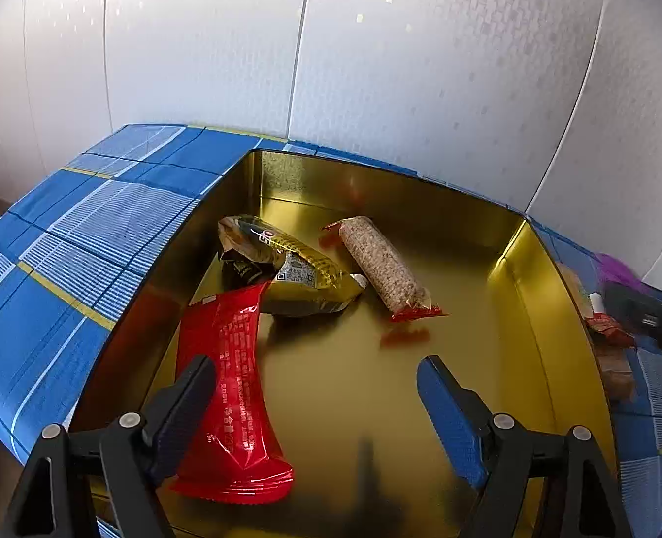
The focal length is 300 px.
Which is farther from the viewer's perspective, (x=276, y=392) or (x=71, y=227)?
(x=71, y=227)

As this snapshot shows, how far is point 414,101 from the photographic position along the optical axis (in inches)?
14.02

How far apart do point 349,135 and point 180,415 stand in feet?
1.368

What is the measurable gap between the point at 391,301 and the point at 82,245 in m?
0.274

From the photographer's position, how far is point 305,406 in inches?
6.10

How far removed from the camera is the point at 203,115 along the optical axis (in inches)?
16.85

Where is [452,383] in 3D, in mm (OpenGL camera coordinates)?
(41, -38, -91)

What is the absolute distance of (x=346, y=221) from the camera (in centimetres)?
24.8

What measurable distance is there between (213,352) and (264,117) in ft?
1.284

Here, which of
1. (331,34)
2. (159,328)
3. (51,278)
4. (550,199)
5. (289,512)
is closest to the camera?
(289,512)

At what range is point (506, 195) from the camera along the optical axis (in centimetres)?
40.5

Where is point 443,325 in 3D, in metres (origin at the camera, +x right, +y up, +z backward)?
(0.084, -0.042, -0.214)

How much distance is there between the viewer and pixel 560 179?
0.358 metres

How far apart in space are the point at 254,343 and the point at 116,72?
0.607m

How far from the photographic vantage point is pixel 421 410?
6.48 inches

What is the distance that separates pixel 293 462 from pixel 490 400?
0.450ft

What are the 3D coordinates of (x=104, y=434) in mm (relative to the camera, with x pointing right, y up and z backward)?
(-60, -45, -55)

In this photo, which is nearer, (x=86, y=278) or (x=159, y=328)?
(x=159, y=328)

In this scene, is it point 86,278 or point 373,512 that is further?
point 86,278

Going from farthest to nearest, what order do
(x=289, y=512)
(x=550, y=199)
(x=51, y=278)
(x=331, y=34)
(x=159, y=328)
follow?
(x=550, y=199) → (x=331, y=34) → (x=51, y=278) → (x=159, y=328) → (x=289, y=512)

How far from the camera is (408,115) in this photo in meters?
0.371

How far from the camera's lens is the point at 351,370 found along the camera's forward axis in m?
0.177

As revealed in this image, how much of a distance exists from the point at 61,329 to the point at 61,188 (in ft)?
0.792
